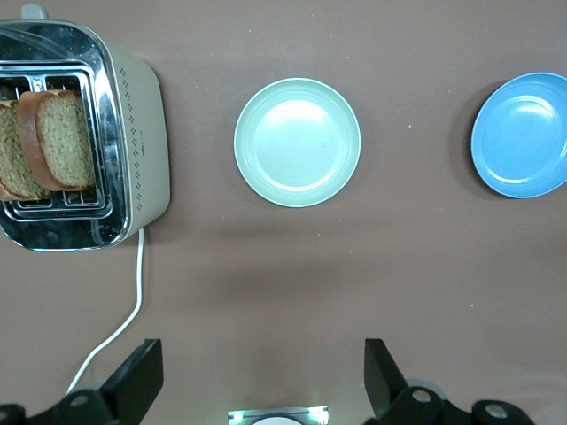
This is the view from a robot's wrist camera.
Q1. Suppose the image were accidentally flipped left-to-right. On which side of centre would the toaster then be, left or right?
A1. Right.

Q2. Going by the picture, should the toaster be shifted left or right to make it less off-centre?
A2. Right.

